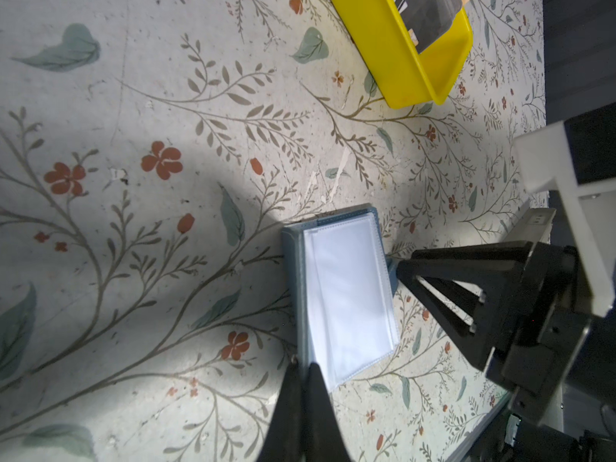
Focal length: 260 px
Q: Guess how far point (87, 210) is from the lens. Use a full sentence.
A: The camera is separated from point (87, 210) by 0.10m.
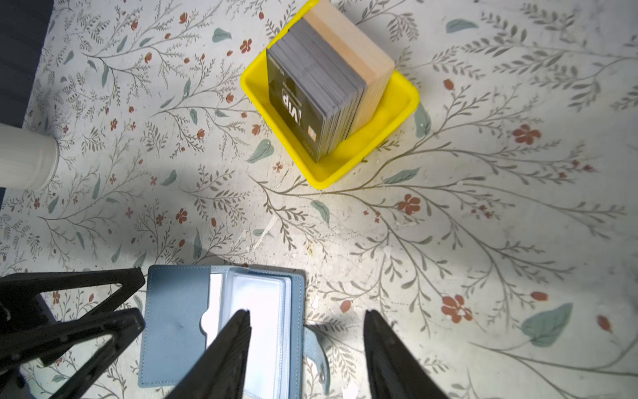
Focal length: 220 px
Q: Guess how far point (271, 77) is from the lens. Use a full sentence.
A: The camera is separated from point (271, 77) by 0.20m.
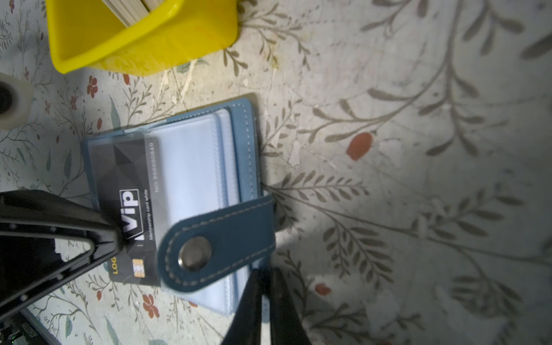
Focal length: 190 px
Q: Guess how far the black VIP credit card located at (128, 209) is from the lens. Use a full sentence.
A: The camera is separated from the black VIP credit card located at (128, 209) by 0.12m.
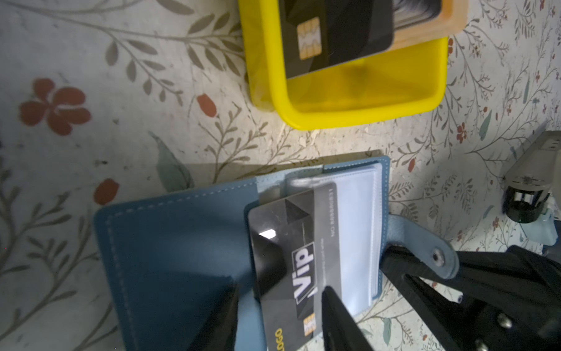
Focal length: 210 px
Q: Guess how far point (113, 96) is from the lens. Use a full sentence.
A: The camera is separated from point (113, 96) by 0.07m.
